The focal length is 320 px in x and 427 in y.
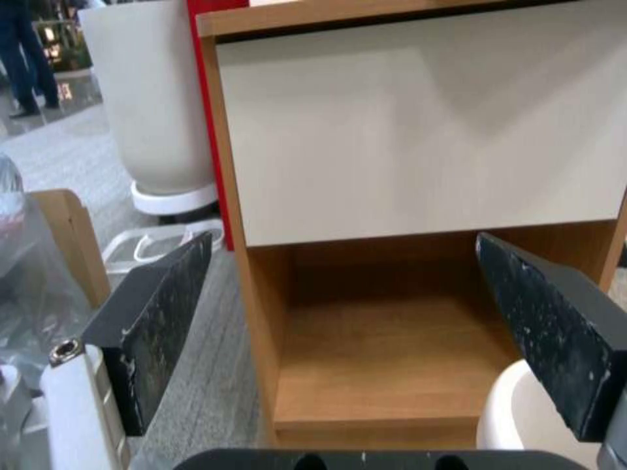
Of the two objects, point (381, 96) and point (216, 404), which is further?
point (216, 404)

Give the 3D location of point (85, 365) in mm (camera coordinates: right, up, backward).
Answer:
(-49, -21, -67)

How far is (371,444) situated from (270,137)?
344 mm

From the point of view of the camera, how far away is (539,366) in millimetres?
89

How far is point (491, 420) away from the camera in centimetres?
18.4

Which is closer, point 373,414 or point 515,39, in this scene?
point 515,39

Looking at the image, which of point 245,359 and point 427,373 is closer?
point 427,373

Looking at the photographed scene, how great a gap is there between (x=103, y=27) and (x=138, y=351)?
961 millimetres

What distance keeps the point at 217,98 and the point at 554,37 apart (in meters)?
0.273

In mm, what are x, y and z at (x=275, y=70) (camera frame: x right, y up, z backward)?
(-32, 103, -264)

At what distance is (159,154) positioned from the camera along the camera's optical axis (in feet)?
2.980

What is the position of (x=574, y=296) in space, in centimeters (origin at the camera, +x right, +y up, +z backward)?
(6.6, -1.2, -8.0)

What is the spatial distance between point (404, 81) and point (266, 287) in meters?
0.256

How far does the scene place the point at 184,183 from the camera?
0.967m

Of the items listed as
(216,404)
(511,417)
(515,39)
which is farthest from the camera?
(216,404)

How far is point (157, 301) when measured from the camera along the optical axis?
8.7 cm

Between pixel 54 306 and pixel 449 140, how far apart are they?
27.78 inches

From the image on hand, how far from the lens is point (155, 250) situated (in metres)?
0.921

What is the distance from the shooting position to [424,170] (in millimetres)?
291

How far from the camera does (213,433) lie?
50.6 cm

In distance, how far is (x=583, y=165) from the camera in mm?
284

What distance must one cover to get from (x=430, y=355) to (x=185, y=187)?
0.789m

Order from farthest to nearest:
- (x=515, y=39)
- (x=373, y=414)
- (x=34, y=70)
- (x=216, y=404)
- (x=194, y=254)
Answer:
(x=34, y=70), (x=216, y=404), (x=373, y=414), (x=515, y=39), (x=194, y=254)
